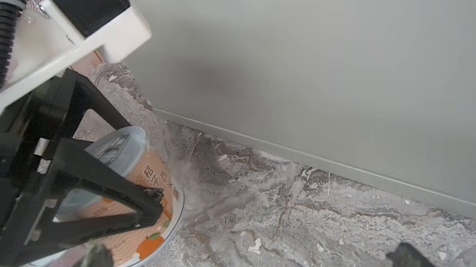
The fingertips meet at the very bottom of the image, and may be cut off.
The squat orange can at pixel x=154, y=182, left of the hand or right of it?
left
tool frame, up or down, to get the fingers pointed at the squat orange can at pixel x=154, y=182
down
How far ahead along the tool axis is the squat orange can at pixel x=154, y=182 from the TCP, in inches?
3.9 inches
